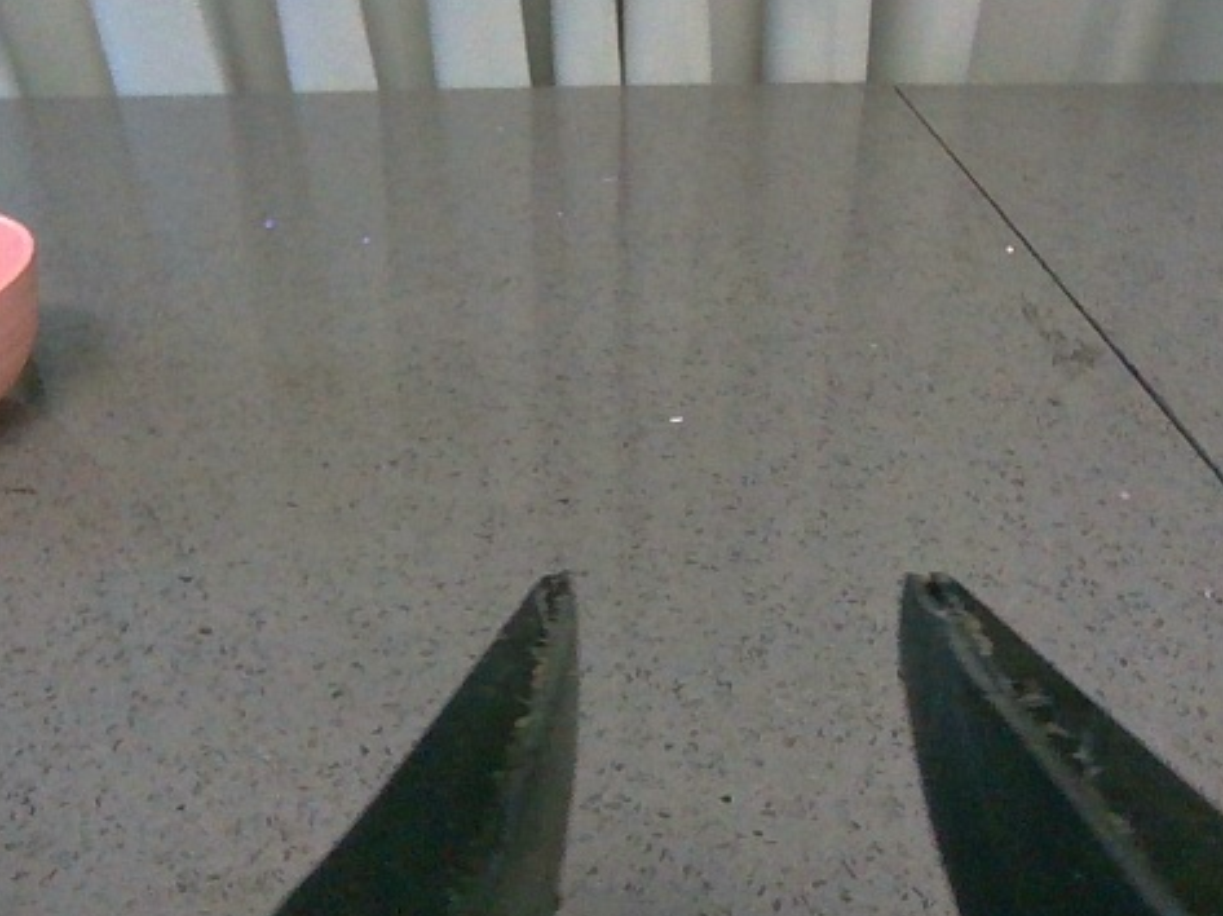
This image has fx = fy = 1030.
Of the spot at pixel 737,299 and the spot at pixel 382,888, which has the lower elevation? The spot at pixel 737,299
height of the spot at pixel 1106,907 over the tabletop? Approximately 13.1 cm
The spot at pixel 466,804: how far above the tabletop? Approximately 13.4 cm
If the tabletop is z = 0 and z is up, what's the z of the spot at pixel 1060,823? Approximately 13.1 cm
